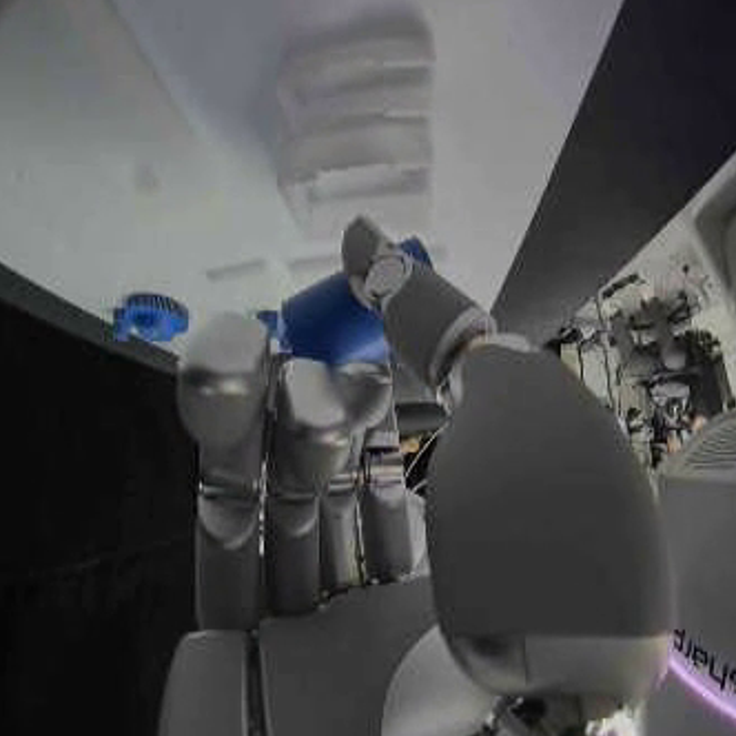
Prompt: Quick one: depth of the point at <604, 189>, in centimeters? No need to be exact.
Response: About 12 cm from the camera.

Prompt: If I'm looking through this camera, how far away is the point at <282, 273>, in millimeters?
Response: I'd estimate 208 mm.

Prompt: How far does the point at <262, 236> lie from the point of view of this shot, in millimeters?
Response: Estimated at 172 mm.

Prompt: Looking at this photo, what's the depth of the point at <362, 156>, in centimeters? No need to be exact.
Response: Maybe 12 cm.

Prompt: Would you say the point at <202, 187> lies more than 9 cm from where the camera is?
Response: yep

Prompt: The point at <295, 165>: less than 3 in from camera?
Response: nope

